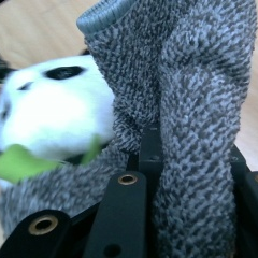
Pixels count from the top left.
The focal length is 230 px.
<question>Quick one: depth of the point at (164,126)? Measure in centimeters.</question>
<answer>8.1 centimeters</answer>
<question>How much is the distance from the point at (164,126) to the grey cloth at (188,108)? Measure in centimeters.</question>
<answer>1.2 centimeters</answer>
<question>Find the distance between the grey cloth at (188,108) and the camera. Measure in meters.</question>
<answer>0.073 meters</answer>
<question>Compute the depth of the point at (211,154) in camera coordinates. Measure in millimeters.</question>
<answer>69 millimeters</answer>
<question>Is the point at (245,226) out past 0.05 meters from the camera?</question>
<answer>yes</answer>
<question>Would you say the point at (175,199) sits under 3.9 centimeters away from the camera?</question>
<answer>no</answer>
